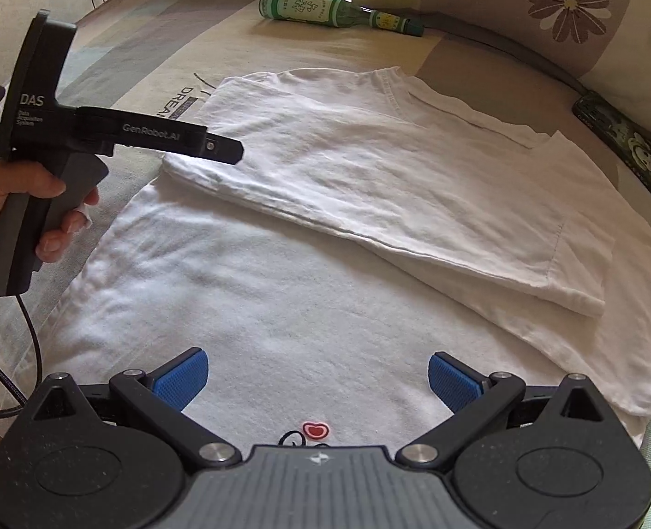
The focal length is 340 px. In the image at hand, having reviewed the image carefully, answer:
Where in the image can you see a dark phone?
[627, 145]

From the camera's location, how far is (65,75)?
1.539 feet

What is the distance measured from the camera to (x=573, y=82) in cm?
30.3

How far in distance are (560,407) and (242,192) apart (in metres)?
0.245

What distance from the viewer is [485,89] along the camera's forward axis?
0.306m

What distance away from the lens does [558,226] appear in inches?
8.61

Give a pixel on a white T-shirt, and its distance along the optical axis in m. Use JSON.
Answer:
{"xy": [331, 280], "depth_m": 0.222}

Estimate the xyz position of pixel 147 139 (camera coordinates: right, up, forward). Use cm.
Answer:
(-9.8, 7.0, 16.3)

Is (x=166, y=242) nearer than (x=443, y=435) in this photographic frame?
No

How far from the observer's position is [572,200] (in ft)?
0.764

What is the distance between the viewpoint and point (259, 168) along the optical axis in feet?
0.880

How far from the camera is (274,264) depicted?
0.232 meters

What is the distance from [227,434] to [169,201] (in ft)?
0.625

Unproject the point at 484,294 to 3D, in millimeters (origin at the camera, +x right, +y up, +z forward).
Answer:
(102, -18, 202)

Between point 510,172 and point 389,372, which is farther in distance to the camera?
point 510,172

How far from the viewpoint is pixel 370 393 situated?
0.189m

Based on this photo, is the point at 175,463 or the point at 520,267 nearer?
the point at 175,463

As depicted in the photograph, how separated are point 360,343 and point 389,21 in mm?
405

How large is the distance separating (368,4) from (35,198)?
0.467 m
